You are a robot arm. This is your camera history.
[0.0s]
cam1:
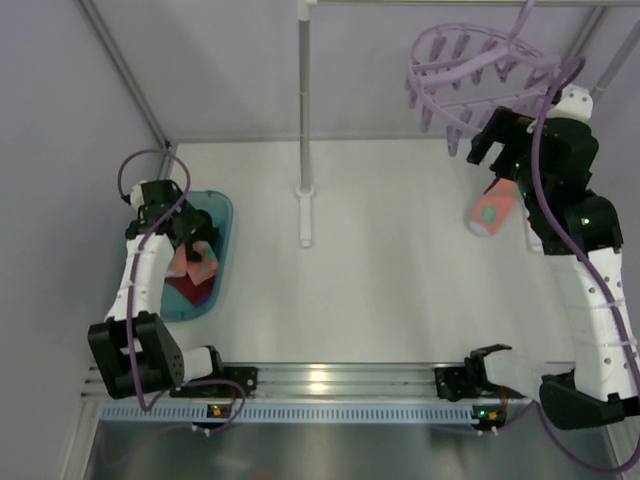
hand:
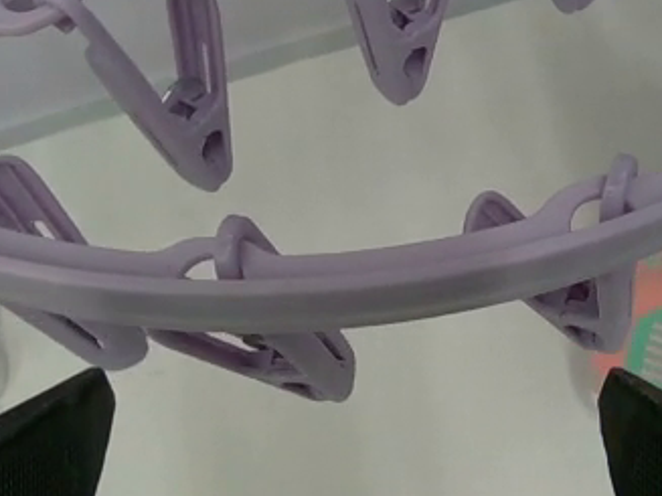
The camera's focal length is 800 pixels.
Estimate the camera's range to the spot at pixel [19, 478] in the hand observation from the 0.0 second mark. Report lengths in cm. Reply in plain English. The spot at pixel [19, 478] in the hand observation from the 0.0 second mark is at a depth of 11.1 cm.
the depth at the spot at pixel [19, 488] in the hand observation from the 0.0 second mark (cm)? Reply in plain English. Seen from the camera, the spot at pixel [19, 488] in the hand observation from the 0.0 second mark lies at a depth of 11.1 cm.
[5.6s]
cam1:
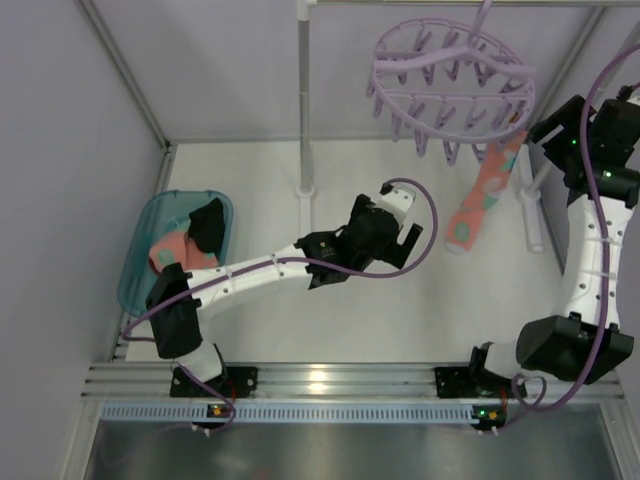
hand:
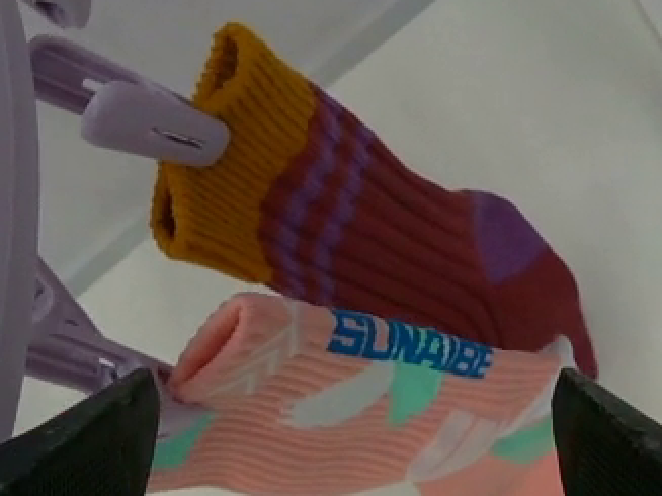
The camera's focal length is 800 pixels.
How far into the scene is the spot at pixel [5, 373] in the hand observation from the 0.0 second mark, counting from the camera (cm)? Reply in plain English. The spot at pixel [5, 373] in the hand observation from the 0.0 second mark has a depth from the camera of 62.8 cm.
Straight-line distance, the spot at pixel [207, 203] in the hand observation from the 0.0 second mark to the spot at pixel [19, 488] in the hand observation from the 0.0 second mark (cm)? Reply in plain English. Taking depth into account, the spot at pixel [207, 203] in the hand observation from the 0.0 second mark and the spot at pixel [19, 488] in the hand observation from the 0.0 second mark are 54.1 cm apart.
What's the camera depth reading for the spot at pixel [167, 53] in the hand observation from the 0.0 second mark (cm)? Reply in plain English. Looking through the camera, the spot at pixel [167, 53] in the hand observation from the 0.0 second mark is about 69.0 cm away.
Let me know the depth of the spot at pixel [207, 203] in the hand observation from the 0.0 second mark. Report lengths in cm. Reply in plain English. The estimated depth of the spot at pixel [207, 203] in the hand observation from the 0.0 second mark from the camera is 64.5 cm.
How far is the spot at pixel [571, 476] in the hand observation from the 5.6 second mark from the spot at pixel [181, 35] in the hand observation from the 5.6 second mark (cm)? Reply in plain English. The 3D distance between the spot at pixel [571, 476] in the hand observation from the 5.6 second mark and the spot at pixel [181, 35] in the hand observation from the 5.6 second mark comes to 48.5 cm.
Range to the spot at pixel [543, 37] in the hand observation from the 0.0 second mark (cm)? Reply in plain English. The spot at pixel [543, 37] in the hand observation from the 0.0 second mark is at a depth of 62.6 cm.
